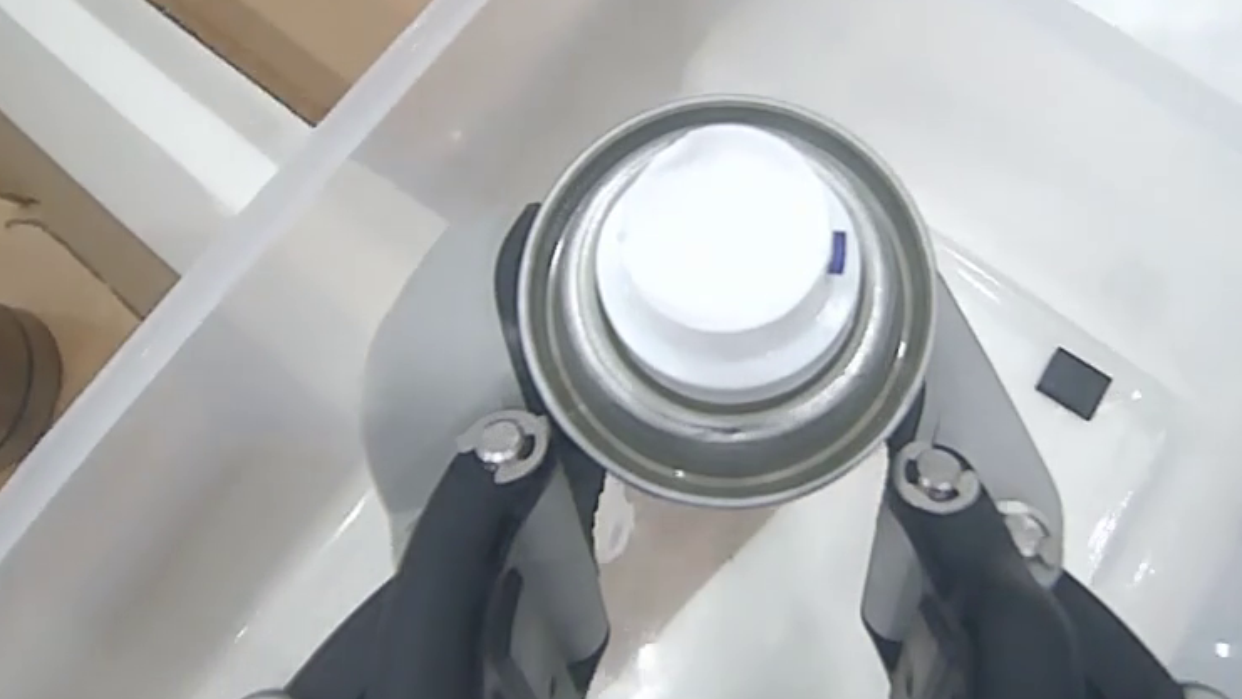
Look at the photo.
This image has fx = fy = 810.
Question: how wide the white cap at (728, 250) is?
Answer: 0.029 metres

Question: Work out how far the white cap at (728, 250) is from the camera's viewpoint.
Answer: 0.086 metres

